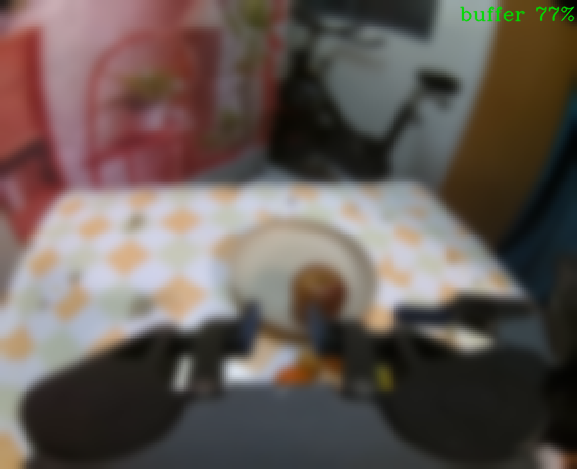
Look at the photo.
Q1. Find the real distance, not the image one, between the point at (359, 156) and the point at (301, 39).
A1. 27.3 inches

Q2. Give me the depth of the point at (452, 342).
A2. 11.9 inches

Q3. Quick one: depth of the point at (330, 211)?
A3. 19.3 inches

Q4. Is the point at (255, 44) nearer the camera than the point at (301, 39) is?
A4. yep

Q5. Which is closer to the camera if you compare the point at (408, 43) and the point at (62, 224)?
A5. the point at (62, 224)

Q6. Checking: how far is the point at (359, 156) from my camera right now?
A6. 48.4 inches

